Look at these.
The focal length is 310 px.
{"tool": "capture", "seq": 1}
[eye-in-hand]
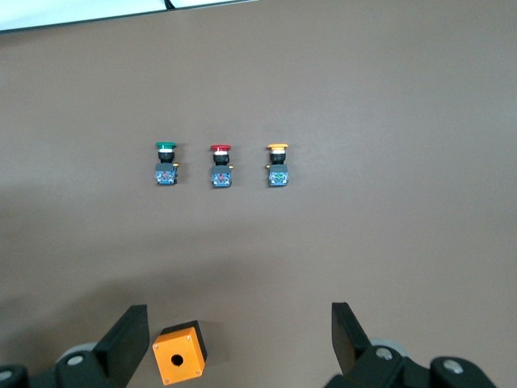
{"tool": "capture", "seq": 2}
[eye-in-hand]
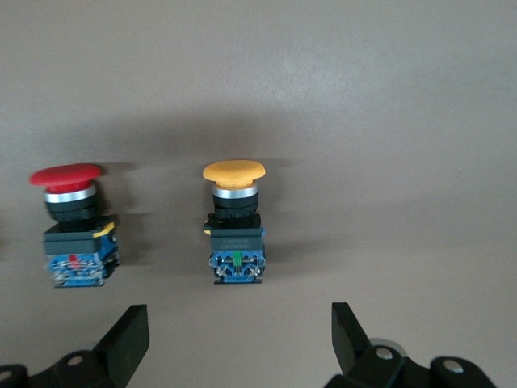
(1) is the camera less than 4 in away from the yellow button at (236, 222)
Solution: No.
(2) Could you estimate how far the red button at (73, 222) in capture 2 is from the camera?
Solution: 8.0 in.
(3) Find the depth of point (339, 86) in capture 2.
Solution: 8.1 in.
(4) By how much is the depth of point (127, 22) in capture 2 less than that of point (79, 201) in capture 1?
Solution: 16.5 in.
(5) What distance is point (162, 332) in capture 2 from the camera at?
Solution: 9.9 in.
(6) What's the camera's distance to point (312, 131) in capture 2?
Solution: 8.4 in.
